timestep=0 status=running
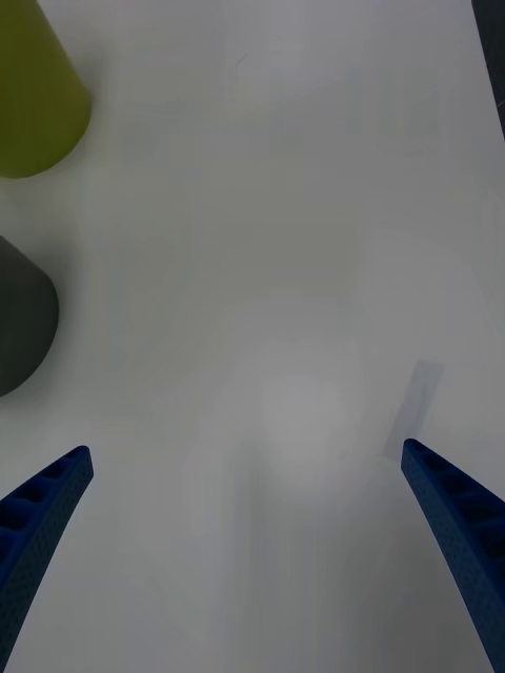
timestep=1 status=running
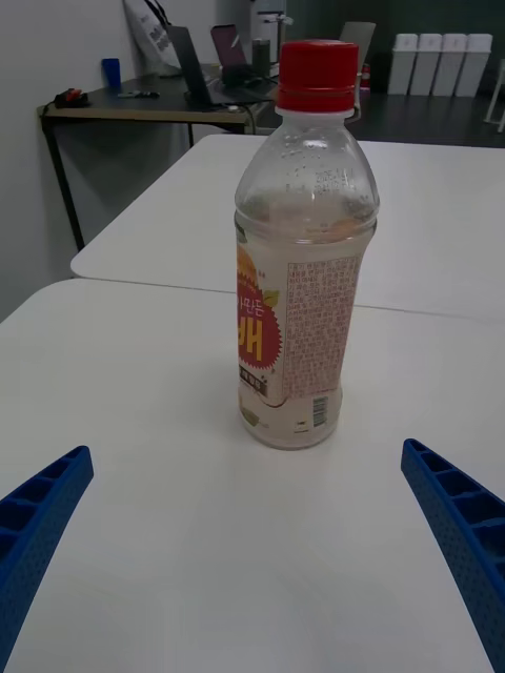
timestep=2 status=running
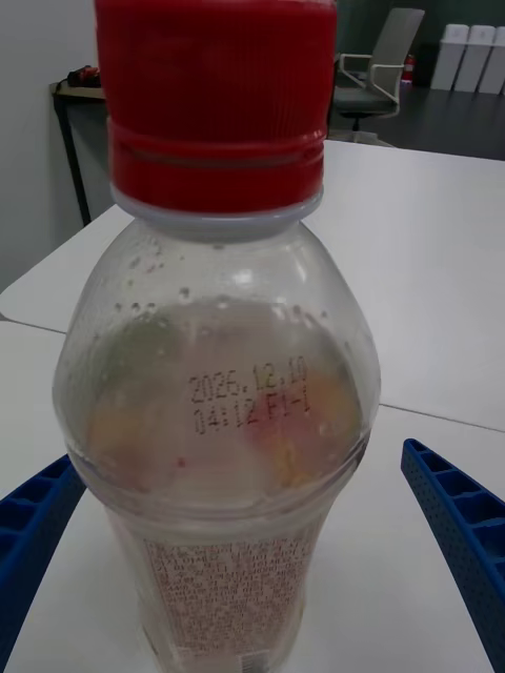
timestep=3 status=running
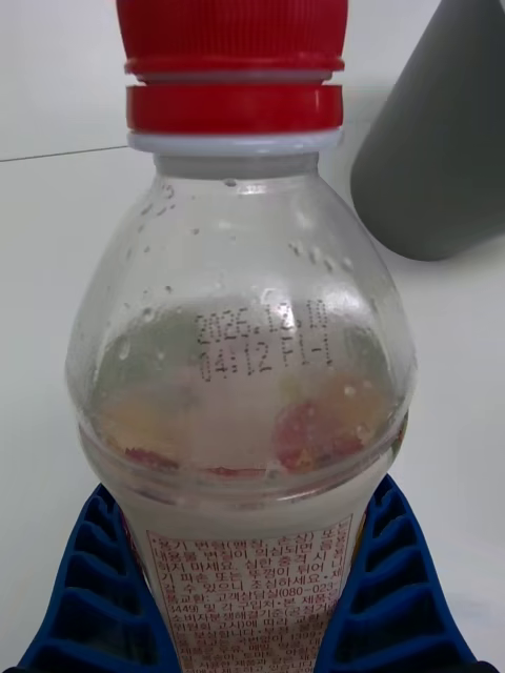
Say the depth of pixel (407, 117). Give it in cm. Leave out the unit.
30

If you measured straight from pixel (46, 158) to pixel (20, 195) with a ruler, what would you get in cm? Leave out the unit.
4

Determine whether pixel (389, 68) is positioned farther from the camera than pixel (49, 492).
Yes

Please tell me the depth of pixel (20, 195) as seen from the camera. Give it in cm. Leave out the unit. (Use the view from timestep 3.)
37

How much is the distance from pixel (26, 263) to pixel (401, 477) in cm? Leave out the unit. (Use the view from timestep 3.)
39

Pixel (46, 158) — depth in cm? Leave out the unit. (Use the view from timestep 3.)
38

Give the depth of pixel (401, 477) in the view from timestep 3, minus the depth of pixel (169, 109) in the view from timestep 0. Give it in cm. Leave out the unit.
-7

